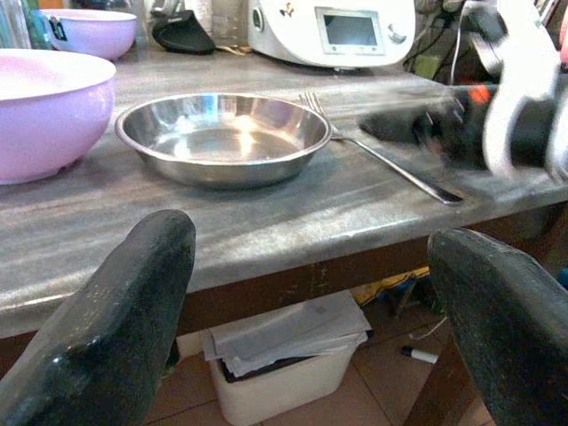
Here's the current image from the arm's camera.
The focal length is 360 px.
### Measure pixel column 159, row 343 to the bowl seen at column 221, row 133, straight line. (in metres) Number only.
0.250

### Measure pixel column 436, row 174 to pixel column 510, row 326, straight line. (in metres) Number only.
0.233

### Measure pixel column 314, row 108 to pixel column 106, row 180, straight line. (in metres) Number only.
0.246

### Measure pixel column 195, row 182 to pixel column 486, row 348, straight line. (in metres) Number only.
0.193

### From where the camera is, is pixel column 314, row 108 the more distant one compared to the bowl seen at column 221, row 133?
Yes.

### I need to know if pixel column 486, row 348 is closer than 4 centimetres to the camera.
No.

